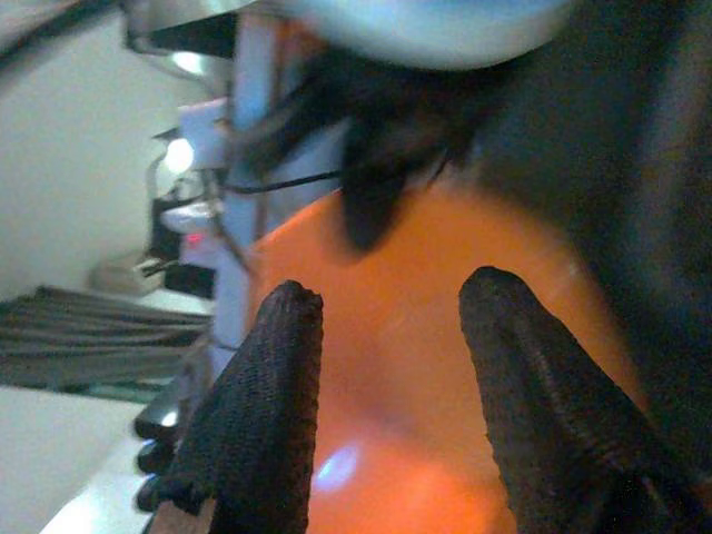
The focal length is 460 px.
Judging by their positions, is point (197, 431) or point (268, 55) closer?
point (197, 431)

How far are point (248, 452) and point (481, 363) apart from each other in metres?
0.049

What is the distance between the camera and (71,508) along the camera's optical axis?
939 millimetres

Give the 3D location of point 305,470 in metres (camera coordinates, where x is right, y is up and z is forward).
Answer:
(-0.008, -0.030, 0.067)

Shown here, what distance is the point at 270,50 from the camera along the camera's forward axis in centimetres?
47.6

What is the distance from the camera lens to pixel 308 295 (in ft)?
0.299

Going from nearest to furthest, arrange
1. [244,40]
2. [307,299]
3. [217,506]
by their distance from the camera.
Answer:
1. [217,506]
2. [307,299]
3. [244,40]

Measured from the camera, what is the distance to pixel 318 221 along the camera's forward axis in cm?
19.8

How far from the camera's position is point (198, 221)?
50.2cm

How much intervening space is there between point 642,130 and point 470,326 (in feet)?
1.301

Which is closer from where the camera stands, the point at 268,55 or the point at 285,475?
the point at 285,475

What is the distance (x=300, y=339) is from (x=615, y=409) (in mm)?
49

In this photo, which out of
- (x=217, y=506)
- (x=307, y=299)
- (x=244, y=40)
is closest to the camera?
(x=217, y=506)

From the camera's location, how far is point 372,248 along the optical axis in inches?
7.94

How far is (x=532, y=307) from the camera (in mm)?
80

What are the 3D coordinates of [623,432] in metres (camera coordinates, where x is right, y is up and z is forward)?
(0.035, -0.021, 0.058)

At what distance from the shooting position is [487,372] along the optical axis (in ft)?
0.272

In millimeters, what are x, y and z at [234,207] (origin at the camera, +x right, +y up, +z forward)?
(-136, 68, 488)

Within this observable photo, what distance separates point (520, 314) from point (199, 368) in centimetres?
48.4

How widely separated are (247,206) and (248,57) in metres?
0.159

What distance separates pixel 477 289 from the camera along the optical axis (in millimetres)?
94

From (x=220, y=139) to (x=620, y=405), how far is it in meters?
0.464

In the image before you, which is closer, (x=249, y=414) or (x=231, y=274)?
(x=249, y=414)
